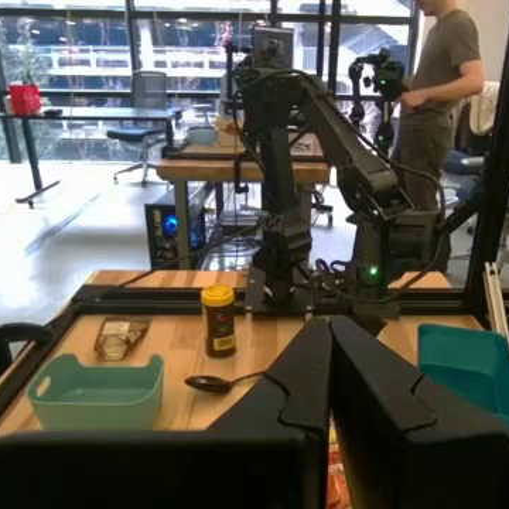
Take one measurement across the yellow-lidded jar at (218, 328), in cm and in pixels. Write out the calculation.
Real span ≈ 11.4 cm
Endpoints: (217, 284), (219, 356)
Span in the image = √((219 - 217)² + (356 - 284)²) = 72 px
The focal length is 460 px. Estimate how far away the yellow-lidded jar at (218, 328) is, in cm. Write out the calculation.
Distance from the camera = focal length · real span / span in the image = 460 · 11.4 / 72 = 72.8 cm
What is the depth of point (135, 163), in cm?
452.1
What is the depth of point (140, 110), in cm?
403.0
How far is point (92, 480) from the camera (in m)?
0.04
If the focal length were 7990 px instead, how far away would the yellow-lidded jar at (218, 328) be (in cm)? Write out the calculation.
Distance from the camera = focal length · real span / span in the image = 7990 · 11.4 / 72 = 1265.1 cm
